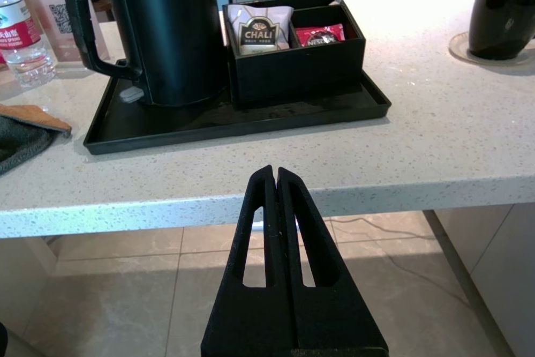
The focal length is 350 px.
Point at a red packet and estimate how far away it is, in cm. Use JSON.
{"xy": [315, 35], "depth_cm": 48.3}
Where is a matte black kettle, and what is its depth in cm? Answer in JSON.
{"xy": [170, 28], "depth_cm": 41.0}
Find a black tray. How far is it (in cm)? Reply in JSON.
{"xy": [131, 126], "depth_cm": 44.7}
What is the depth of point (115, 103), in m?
0.492
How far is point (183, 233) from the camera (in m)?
1.483
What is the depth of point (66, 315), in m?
1.283
